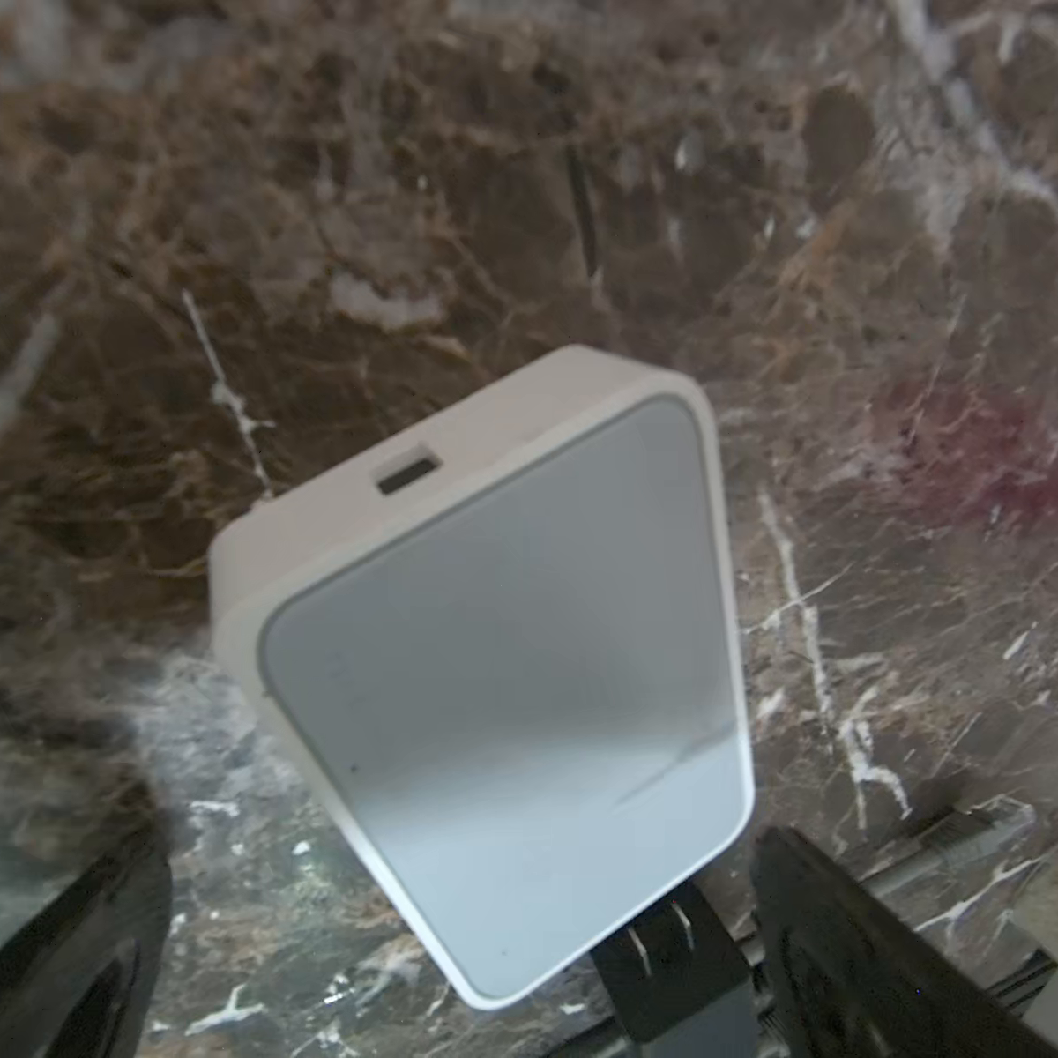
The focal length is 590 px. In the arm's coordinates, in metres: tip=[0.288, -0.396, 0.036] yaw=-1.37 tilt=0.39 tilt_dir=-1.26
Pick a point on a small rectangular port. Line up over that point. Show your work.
Small rectangular port: pixel (406, 477)
Going straight down, the gripper lands at: (451, 869)
Error right in the image ≈ -0.003 m
Error up in the image ≈ 0.060 m
Image right, in the arm's axes = (cos(yaw), sin(yaw)) = (cos(-1.37), sin(-1.37)) = (0.199, -0.980)
Image up, in the arm's axes = (-sin(yaw), cos(yaw)) = (0.980, 0.199)
Move = error right · image right + error up · image up = -0.003 · (0.199, -0.980) + 0.060 · (0.980, 0.199) = (0.058, 0.015) m
New position = tip + move = (0.288, -0.396) + (0.058, 0.015) = (0.346, -0.381) m
Distance to move = √(0.058² + 0.015²) = 0.060 m
Lined up already (within 0.02 m)? 0.060 ≥ 0.02, so no
